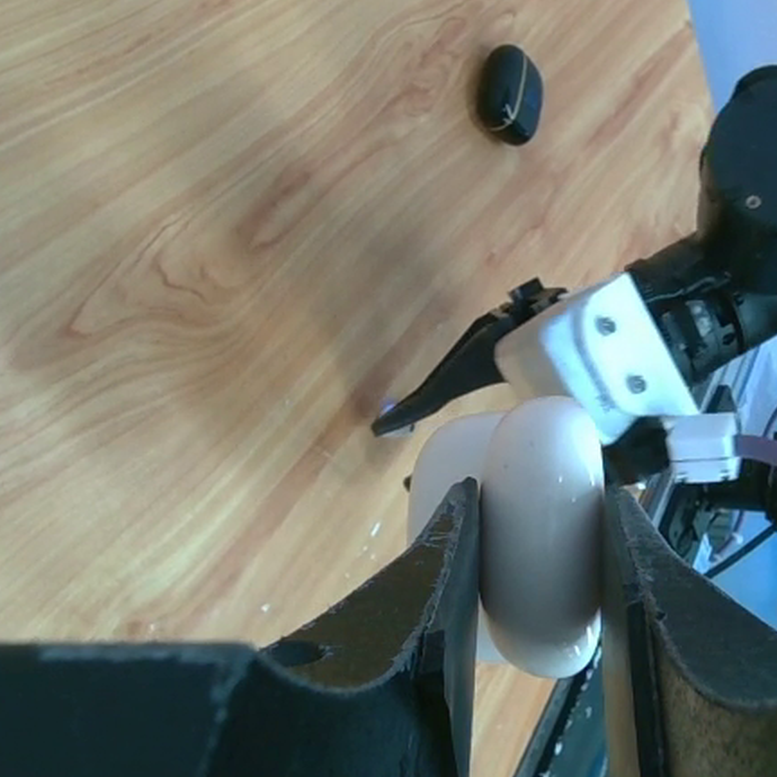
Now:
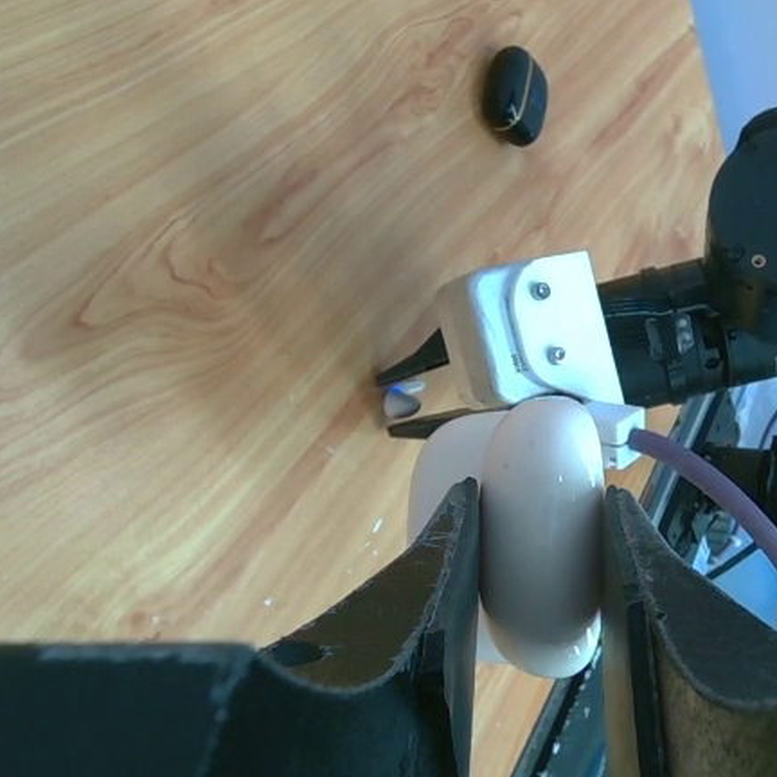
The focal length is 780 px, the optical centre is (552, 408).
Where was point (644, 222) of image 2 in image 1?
[642, 219]
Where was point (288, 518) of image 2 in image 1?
[285, 524]
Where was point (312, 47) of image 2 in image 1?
[303, 49]
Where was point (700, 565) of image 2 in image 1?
[701, 563]
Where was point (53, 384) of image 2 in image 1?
[44, 393]
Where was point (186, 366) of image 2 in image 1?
[179, 372]
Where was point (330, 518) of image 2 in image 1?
[327, 523]
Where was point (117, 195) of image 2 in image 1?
[108, 201]
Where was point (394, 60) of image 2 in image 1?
[387, 60]
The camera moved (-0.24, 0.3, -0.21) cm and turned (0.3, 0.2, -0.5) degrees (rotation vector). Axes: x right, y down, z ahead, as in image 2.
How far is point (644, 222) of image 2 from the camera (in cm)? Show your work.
In image 1: (642, 219)
Lens distortion: small
With the camera's turn undone = (642, 219) rotated by (-0.3, -0.2, 0.5) degrees = (641, 224)
Parallax in x = 641 - 644 = -3 px, too small to triangulate
Depth ≈ 64.9 cm
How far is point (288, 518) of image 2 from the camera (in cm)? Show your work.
In image 1: (285, 524)
Lens distortion: small
With the camera's turn undone = (285, 524) rotated by (-0.3, -0.2, 0.5) degrees = (281, 526)
Parallax in y = 526 - 518 = 8 px, too small to triangulate
Depth ≈ 34.3 cm
